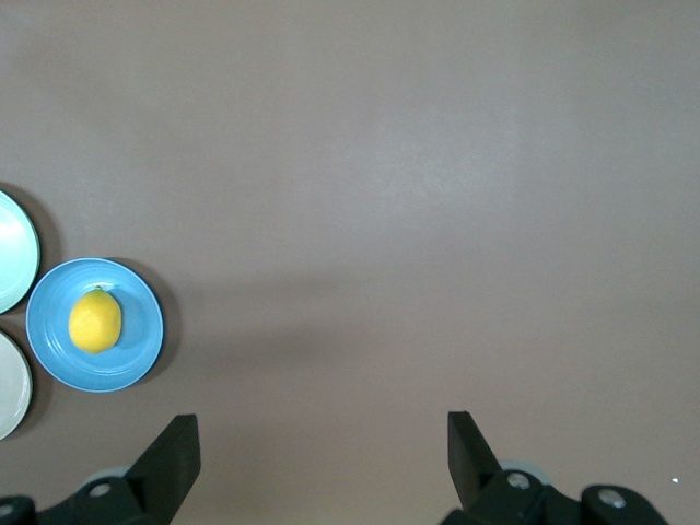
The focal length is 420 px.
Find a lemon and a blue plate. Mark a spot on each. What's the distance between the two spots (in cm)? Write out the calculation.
Lemon: pixel (95, 322), depth: about 57.9 cm
Blue plate: pixel (137, 350), depth: about 62.9 cm
Difference across the image: about 5.9 cm
Depth difference = 62.9 - 57.9 = 5.0 cm
Distance = sqrt(difference across the image^2 + depth difference^2) = sqrt(5.9^2 + 5.0^2) = 7.7 cm
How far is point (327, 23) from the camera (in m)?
0.579
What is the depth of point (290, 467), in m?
0.651
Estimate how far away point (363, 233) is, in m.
0.609
